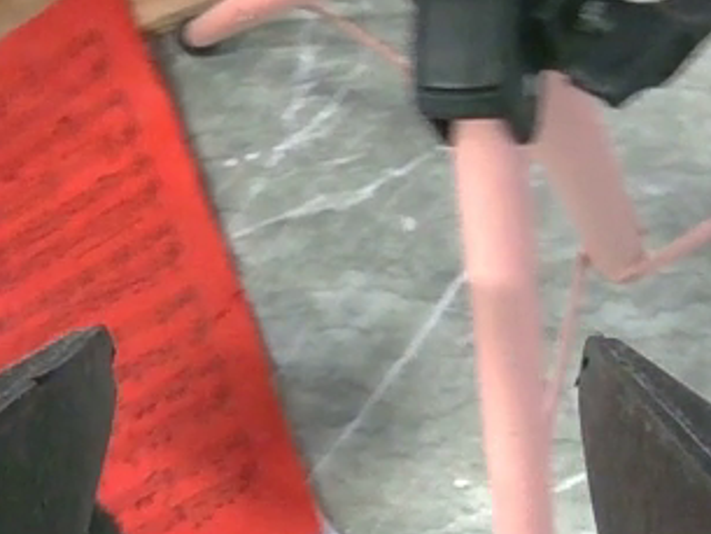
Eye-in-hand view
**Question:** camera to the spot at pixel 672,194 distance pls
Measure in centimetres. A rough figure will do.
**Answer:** 38 centimetres.

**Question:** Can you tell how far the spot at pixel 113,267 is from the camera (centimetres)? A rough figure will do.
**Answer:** 47 centimetres.

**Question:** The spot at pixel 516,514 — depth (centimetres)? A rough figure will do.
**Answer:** 21 centimetres.

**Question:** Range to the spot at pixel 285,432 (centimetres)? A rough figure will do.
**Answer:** 41 centimetres.

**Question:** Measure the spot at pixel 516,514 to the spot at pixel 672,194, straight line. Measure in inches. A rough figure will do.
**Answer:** 8 inches.

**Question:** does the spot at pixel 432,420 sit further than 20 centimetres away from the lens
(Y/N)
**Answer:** Y.

